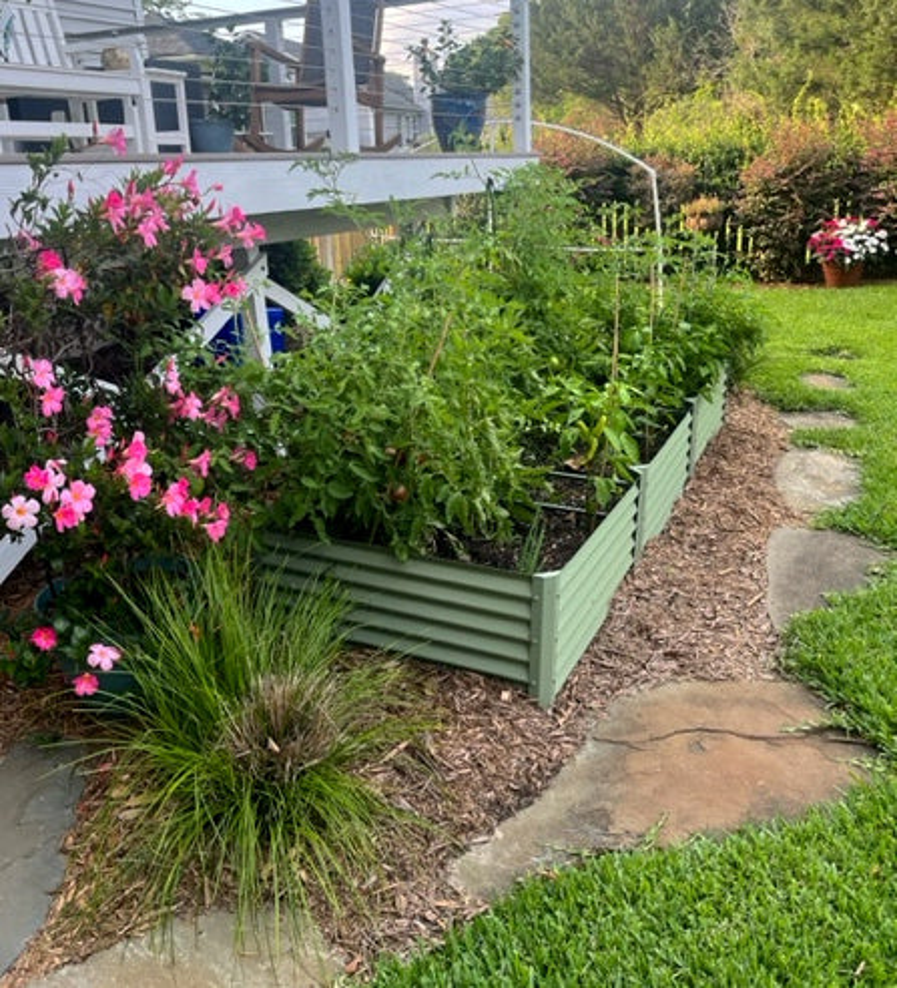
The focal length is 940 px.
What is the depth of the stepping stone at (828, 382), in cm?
672.7
